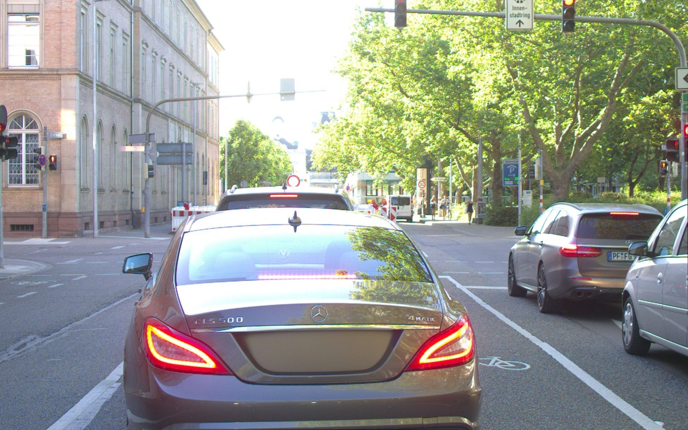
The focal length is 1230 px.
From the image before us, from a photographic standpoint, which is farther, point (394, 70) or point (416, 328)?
point (394, 70)

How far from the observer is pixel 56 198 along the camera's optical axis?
145 feet

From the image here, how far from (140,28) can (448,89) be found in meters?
25.0

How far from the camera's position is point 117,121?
1976 inches

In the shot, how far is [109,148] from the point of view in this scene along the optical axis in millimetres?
49701

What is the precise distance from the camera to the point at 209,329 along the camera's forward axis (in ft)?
18.7

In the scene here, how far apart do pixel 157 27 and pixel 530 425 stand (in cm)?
5277

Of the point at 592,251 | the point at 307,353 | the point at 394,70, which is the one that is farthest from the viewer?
the point at 394,70

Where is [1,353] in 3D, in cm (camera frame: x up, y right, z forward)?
(-142, -341, 1231)

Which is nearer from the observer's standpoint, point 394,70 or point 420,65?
point 420,65

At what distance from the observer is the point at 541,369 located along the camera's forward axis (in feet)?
36.0

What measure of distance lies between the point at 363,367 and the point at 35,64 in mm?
40766

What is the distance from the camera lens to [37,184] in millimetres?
44581

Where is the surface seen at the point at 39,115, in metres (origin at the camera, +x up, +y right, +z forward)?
(3.43, -10.97, 44.65)

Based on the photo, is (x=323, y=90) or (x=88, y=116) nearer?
(x=88, y=116)

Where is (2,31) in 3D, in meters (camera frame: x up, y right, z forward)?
(6.43, -12.25, 44.30)

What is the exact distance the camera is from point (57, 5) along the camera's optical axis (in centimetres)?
4423

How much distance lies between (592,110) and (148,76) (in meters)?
20.2

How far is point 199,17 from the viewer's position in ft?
250

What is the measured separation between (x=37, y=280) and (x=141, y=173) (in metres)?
33.6

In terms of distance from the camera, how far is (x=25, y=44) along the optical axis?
44.9m

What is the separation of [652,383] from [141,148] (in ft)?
129

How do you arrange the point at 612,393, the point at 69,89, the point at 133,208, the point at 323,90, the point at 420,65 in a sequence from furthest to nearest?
the point at 420,65, the point at 133,208, the point at 323,90, the point at 69,89, the point at 612,393
